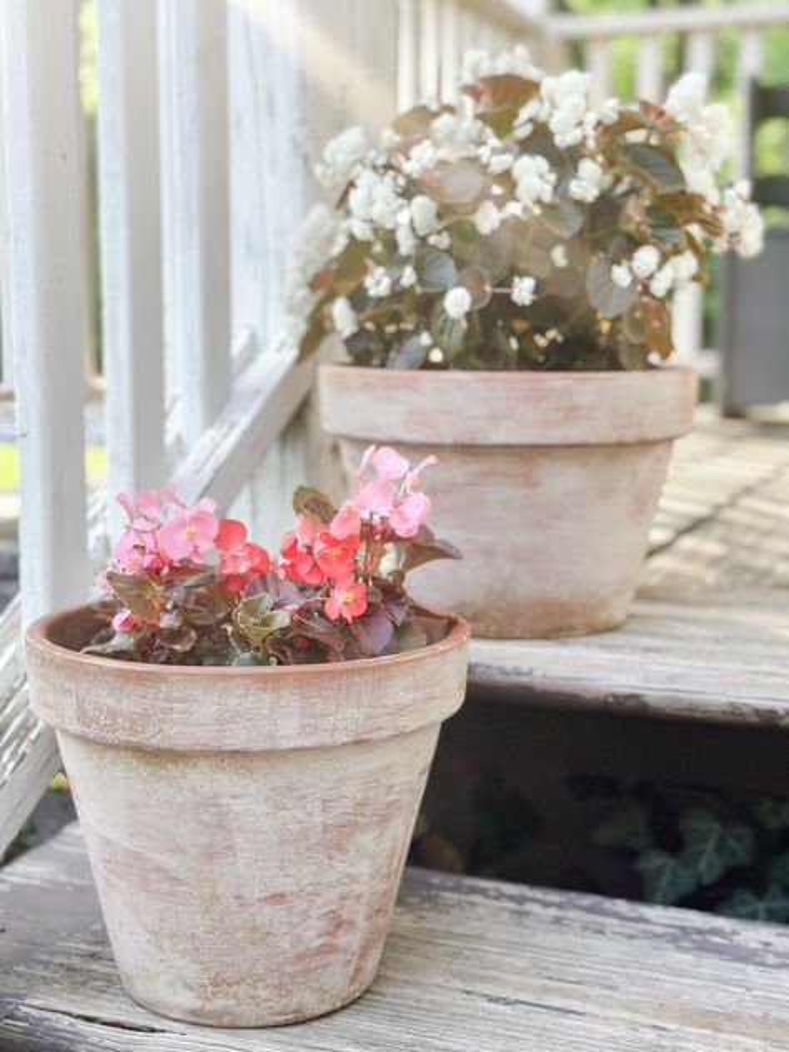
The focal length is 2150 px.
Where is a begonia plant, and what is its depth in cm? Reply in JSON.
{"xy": [518, 225], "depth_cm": 125.8}
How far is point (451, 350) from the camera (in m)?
1.24
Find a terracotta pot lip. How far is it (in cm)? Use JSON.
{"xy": [228, 669], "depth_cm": 100.1}
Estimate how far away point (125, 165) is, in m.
1.21
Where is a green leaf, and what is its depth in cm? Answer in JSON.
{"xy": [714, 844], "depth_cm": 127.2}
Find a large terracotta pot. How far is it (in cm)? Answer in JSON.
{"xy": [243, 814], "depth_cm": 101.8}
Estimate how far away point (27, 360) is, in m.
1.14
